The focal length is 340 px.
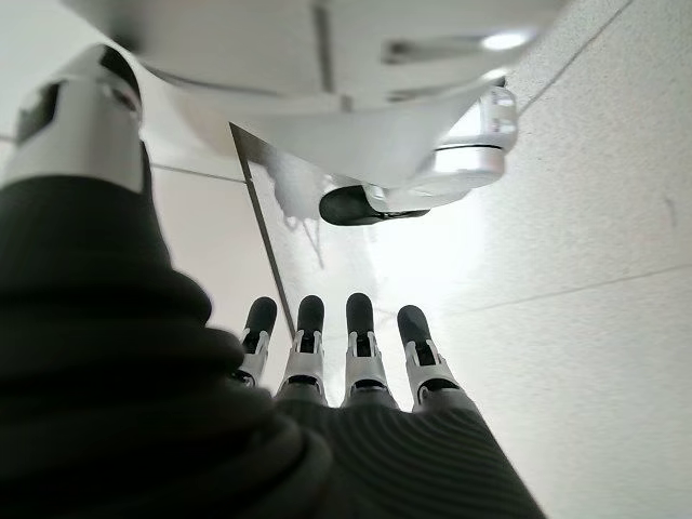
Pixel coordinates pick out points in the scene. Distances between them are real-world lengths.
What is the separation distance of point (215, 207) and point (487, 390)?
50.8 centimetres

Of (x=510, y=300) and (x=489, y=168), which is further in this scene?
(x=510, y=300)

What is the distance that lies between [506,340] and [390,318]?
0.591 ft

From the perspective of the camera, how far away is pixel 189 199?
34.3 centimetres

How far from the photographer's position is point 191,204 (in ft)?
1.127

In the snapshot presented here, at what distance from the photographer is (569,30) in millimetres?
488

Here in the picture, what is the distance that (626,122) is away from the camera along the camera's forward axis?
0.494 m

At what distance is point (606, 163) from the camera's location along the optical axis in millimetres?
502

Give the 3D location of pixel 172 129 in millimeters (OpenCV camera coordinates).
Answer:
(-149, -110, 341)

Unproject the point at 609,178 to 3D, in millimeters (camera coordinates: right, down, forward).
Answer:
(413, -88, 503)

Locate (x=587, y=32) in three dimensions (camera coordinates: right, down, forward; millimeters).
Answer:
(369, -289, 486)

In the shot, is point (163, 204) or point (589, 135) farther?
point (589, 135)

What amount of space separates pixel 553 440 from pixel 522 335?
0.587 feet

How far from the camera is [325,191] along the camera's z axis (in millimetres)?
548

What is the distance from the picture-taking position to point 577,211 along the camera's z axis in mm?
512

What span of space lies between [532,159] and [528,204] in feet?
0.219

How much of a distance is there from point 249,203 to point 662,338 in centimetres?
64.8

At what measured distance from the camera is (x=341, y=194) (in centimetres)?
52.3

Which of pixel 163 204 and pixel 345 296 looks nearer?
pixel 163 204

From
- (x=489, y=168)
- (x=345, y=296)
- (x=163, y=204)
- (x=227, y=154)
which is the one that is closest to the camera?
(x=489, y=168)

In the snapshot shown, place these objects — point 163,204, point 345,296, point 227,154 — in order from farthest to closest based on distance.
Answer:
point 345,296 → point 227,154 → point 163,204

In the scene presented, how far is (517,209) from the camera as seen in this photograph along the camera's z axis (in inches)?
20.51

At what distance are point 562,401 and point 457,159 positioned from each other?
0.528 m
